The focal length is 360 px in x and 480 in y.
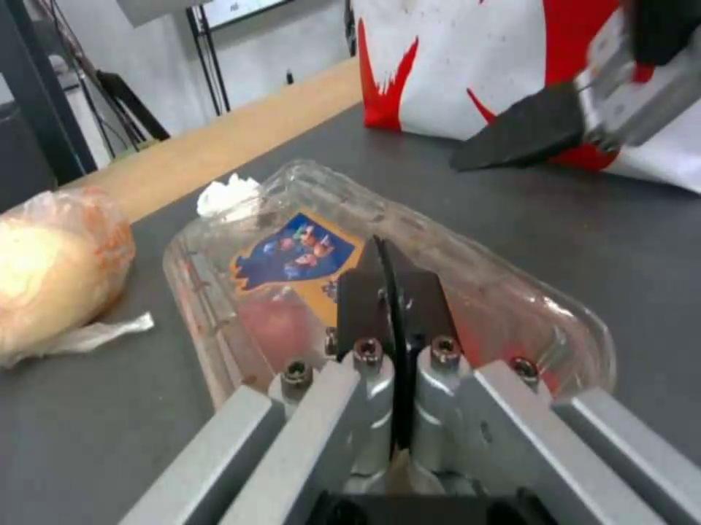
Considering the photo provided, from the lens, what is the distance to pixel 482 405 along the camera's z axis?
0.272ft

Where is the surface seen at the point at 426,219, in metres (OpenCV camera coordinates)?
(0.051, -0.022, 0.235)

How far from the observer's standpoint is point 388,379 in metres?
0.092

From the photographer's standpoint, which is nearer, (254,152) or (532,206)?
(532,206)

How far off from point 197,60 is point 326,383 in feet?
9.203

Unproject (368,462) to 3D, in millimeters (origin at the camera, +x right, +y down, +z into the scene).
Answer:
(5, 40, 96)

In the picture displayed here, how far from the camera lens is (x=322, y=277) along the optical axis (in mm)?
209

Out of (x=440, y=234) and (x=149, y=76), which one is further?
(x=149, y=76)

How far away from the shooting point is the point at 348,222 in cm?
25.2

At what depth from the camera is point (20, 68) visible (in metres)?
0.569

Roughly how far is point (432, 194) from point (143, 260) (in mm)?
221

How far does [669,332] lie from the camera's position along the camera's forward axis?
142 millimetres

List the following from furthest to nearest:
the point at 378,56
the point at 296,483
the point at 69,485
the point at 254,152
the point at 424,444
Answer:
the point at 254,152
the point at 378,56
the point at 69,485
the point at 424,444
the point at 296,483

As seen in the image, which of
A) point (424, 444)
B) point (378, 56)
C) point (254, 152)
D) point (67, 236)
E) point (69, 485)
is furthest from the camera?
point (254, 152)

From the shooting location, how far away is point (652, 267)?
0.549 ft

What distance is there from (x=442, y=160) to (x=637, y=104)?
6.63 inches

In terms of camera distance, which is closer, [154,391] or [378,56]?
[154,391]

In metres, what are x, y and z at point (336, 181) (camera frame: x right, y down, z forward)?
(-0.011, -0.052, 0.299)

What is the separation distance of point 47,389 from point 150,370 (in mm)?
61

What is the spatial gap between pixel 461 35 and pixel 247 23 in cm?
272.3

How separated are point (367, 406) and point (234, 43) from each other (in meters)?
2.846

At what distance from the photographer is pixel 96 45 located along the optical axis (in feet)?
6.934

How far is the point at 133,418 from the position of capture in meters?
0.161
